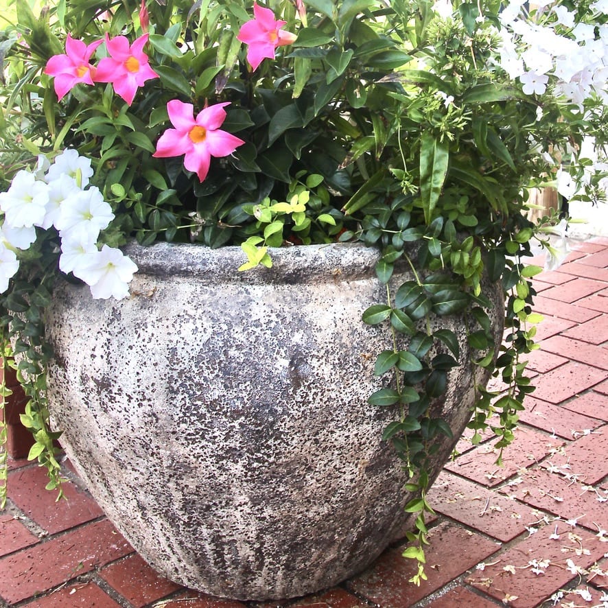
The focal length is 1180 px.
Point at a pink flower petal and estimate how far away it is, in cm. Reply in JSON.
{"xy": [221, 143], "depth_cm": 130.7}
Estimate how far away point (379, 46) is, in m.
1.307
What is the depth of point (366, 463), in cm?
143.9
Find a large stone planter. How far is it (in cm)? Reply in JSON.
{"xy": [239, 415], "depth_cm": 135.5}
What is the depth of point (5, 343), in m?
1.496
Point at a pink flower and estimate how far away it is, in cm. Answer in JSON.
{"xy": [196, 136], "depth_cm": 131.6}
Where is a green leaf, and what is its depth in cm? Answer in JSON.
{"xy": [432, 171], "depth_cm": 131.3}
